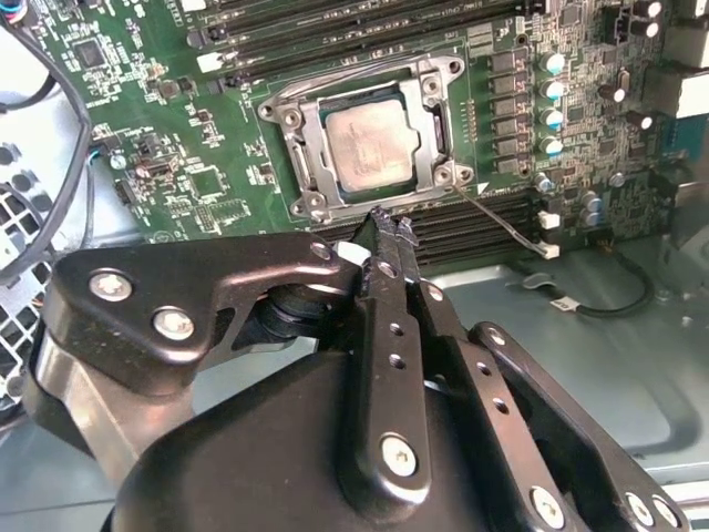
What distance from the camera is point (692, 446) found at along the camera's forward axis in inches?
6.28

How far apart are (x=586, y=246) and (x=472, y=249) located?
0.069 m

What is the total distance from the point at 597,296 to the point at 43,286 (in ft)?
1.034

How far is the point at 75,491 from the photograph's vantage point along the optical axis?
0.202 meters

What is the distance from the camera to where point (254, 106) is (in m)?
0.220

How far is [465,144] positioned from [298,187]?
0.092 metres

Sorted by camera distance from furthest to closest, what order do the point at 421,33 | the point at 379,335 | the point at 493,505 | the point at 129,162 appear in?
the point at 129,162
the point at 421,33
the point at 379,335
the point at 493,505

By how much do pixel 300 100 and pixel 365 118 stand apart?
0.107 feet

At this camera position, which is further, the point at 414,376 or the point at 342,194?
the point at 342,194

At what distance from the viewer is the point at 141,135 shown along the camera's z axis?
0.748ft

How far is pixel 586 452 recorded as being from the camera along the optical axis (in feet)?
0.289

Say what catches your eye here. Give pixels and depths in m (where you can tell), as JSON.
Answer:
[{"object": "thin wire lever", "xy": [512, 232]}, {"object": "cover", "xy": [305, 167], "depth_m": 0.230}, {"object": "chip", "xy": [372, 150], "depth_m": 0.223}]

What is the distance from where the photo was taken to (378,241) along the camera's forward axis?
139mm

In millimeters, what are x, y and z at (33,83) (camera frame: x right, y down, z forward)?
(-165, -94, 225)

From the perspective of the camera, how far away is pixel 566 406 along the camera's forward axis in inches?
3.87

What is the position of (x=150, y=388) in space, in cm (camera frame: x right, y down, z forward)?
(-3.1, 1.9, 6.7)

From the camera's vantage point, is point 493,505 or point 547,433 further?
point 547,433

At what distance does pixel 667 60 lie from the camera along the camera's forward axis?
0.201m
